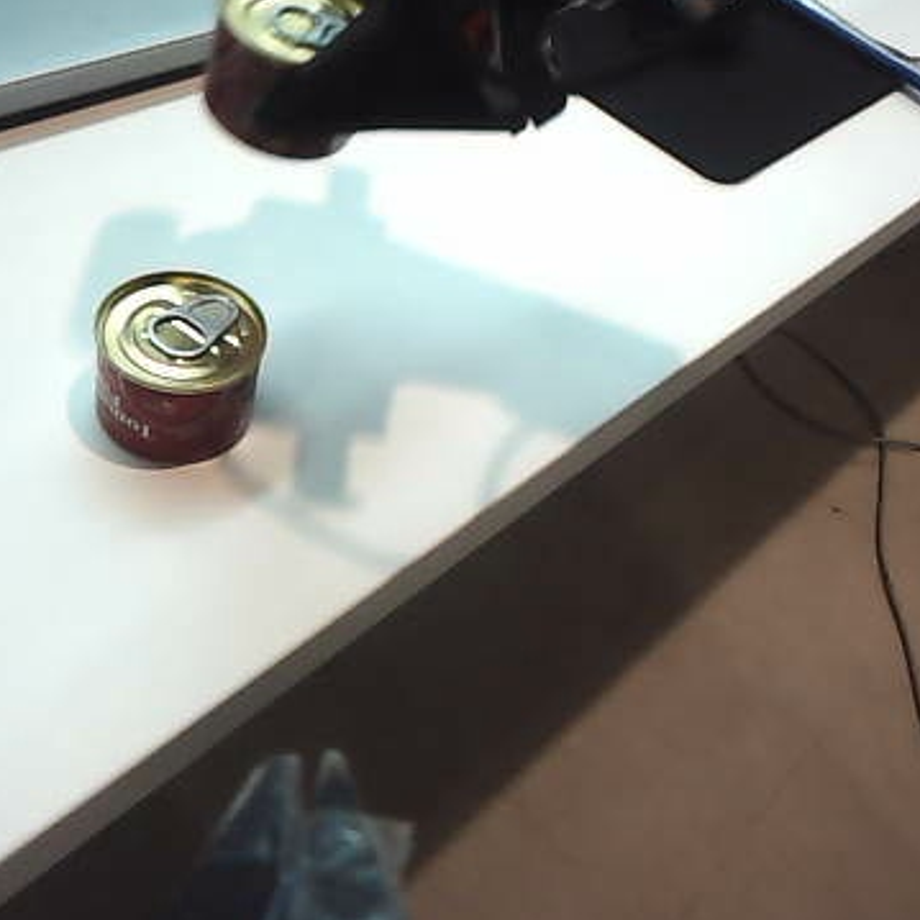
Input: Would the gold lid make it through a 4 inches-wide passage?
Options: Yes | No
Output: Yes
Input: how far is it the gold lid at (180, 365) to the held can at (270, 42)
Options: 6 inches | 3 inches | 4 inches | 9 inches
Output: 4 inches
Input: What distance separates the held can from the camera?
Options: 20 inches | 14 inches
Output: 14 inches
